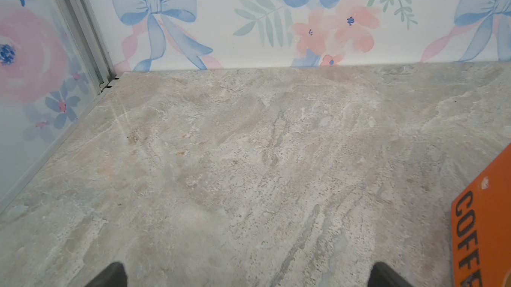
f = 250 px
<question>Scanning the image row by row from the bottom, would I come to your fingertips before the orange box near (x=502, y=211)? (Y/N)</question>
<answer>Y.</answer>
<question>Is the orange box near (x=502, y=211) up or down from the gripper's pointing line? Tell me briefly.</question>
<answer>Move the gripper down.</answer>
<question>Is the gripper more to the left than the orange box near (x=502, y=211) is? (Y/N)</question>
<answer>Y.</answer>
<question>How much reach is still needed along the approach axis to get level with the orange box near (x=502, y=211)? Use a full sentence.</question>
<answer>Ignoring sideways offset, the orange box near (x=502, y=211) is ahead of the fingertips along the tool axis by 5.1 cm.</answer>
